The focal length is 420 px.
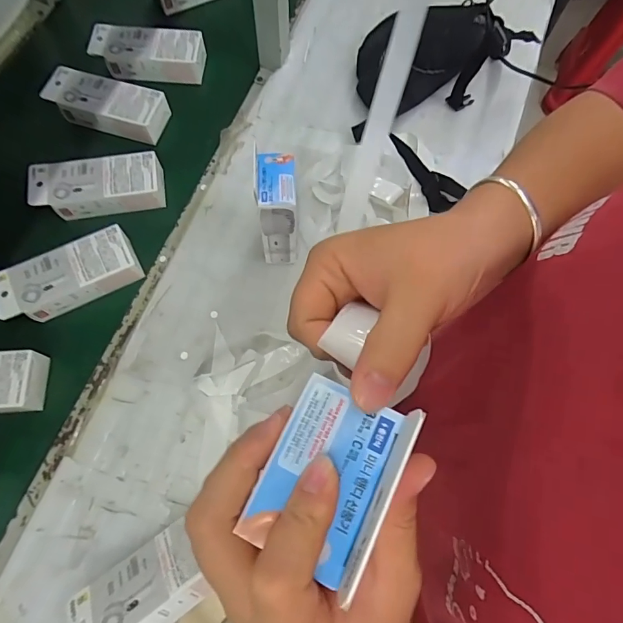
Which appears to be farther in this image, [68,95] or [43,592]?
[68,95]

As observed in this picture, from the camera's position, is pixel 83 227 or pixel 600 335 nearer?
pixel 600 335

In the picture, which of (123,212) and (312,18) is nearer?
(123,212)

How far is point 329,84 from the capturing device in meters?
0.688

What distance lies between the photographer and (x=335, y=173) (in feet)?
2.086

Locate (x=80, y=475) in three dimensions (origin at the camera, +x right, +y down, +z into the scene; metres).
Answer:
(-0.274, 0.194, 0.500)

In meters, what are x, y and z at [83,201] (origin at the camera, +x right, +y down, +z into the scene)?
(-0.321, -0.155, 0.593)

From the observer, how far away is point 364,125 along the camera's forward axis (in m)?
0.628

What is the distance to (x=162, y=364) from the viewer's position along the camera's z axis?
0.544 metres

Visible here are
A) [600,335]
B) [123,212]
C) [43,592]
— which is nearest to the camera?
[600,335]

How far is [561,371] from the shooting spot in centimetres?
19.2

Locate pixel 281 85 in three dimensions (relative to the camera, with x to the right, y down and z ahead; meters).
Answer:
(-0.049, -0.365, 0.681)

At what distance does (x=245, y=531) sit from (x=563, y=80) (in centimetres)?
209.2

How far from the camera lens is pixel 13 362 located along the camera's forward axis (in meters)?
0.510

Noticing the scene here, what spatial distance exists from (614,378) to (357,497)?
114 mm

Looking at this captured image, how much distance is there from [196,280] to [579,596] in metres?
0.527

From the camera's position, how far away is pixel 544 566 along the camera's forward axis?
16.6 centimetres

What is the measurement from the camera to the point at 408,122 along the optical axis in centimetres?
67.3

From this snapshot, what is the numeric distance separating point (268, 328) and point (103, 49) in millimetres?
538

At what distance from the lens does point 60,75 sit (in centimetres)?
65.7

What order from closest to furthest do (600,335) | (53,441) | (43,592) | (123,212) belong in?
(600,335) → (43,592) → (53,441) → (123,212)

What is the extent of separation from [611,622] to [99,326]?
0.598 metres

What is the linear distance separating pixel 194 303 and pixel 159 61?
1.354ft
